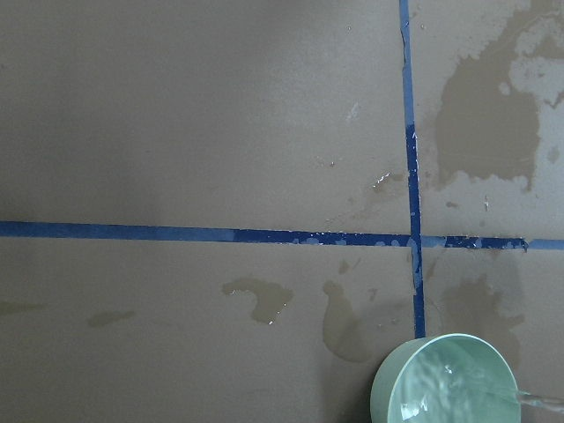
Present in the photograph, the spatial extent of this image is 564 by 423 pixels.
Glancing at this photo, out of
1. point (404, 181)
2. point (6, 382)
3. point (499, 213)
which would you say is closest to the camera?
point (6, 382)

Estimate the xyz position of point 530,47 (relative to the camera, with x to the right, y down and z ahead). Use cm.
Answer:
(26.1, -17.6, 43.0)

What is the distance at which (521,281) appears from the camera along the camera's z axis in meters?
0.387

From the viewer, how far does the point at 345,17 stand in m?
0.359

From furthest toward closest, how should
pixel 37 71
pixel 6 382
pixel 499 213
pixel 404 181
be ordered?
pixel 499 213
pixel 404 181
pixel 37 71
pixel 6 382

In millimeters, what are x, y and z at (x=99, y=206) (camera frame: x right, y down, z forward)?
(-124, -5, 278)

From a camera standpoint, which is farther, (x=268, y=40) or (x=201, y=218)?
(x=268, y=40)

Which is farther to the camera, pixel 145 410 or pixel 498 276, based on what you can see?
pixel 498 276

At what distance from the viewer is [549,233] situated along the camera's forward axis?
0.406 meters

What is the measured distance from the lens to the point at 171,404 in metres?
0.278

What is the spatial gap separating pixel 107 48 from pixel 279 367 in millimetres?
263

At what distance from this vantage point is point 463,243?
1.215 feet

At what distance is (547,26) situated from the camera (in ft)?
1.453

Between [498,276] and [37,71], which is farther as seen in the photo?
[498,276]

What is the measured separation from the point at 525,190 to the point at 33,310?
0.431m

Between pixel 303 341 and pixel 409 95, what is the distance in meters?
0.235

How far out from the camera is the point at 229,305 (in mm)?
298

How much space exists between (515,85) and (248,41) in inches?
11.00

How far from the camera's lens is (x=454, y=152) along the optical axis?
0.380 meters

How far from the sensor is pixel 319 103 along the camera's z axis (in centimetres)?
34.1

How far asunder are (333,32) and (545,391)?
38.2cm

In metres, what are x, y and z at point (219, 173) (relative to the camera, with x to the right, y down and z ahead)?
(-0.047, -0.031, 0.307)

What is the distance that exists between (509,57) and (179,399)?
17.30 inches
